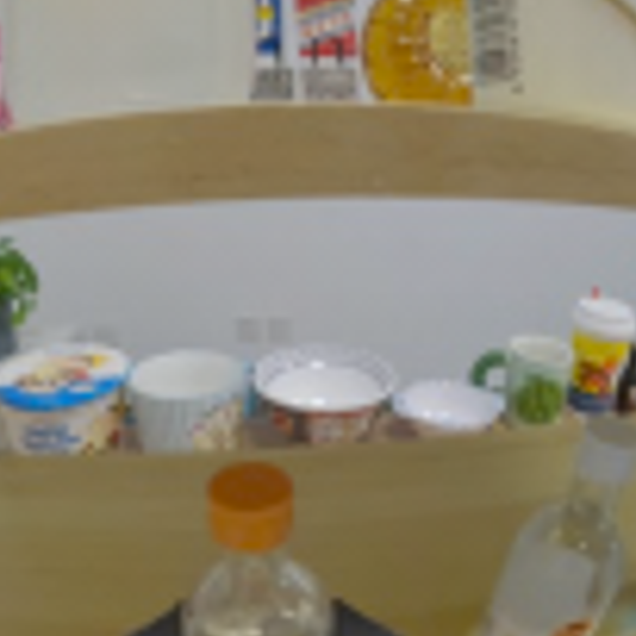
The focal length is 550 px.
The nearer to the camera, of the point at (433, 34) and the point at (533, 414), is the point at (433, 34).
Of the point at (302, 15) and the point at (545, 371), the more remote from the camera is the point at (302, 15).
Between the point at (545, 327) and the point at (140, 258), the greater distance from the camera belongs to the point at (545, 327).
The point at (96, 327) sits 6.2 feet from the camera.
